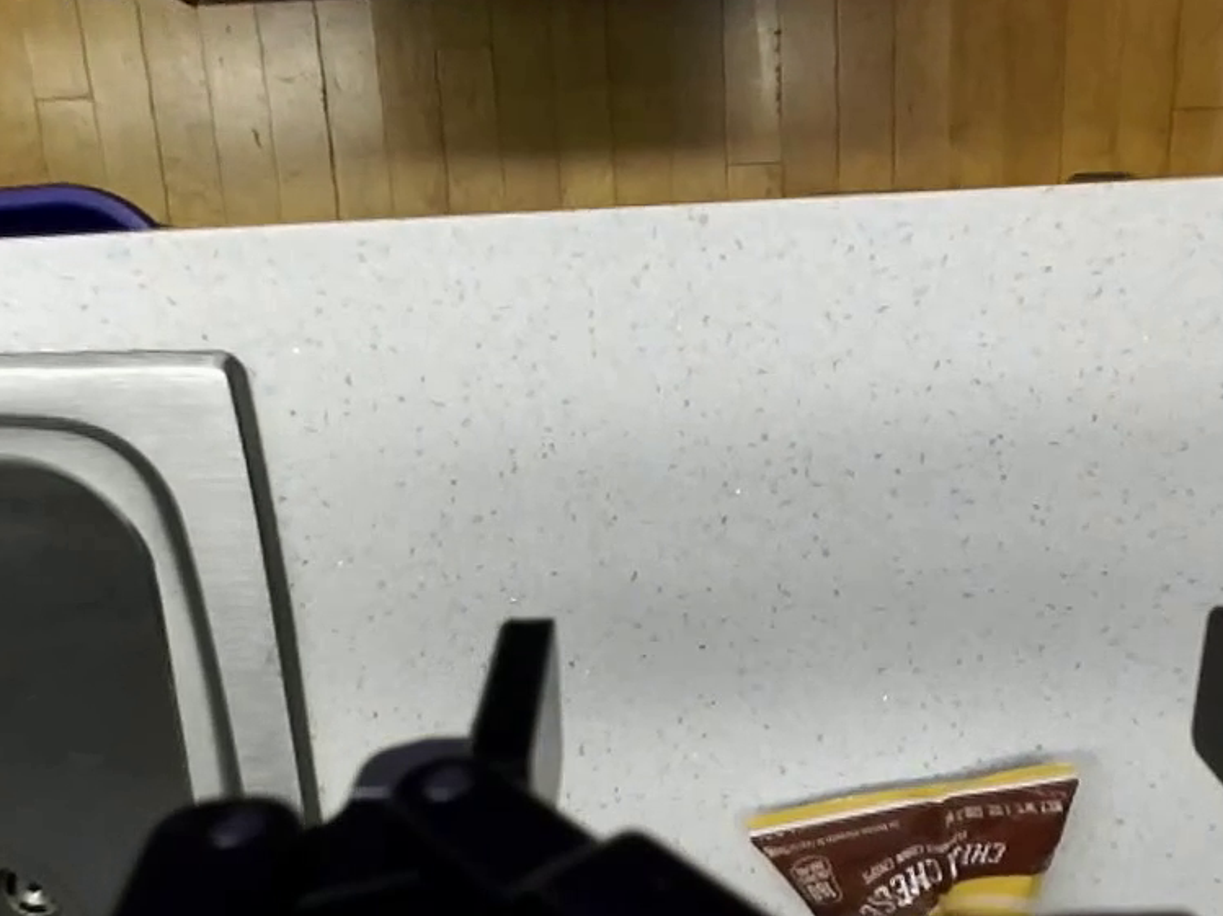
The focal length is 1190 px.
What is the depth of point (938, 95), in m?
1.235
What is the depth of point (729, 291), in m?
0.427
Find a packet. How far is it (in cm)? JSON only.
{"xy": [929, 849], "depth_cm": 44.2}
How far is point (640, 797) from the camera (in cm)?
48.0
